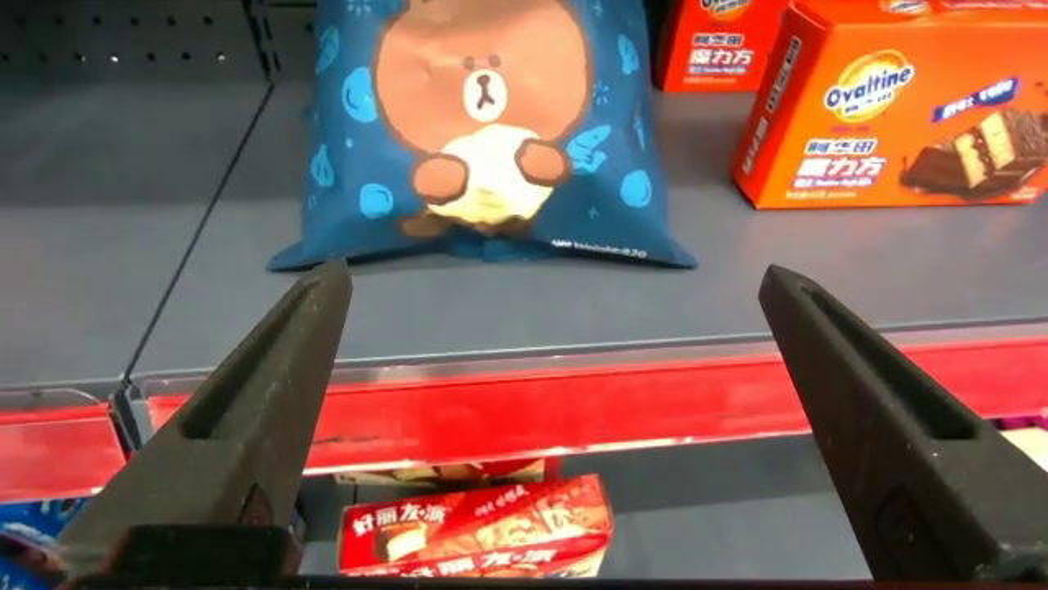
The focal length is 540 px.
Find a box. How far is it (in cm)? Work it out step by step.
Location: (521, 530)
Edges: (341, 526), (611, 526)
Span in the image = 611 - 341 = 270 px
True span ~ 25.2 cm
Depth = focal length * true span / span in the image = 540 * 25.2 / 270 = 50.4 cm
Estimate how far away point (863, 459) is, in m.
0.086
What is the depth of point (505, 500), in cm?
51.4
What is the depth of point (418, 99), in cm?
21.1
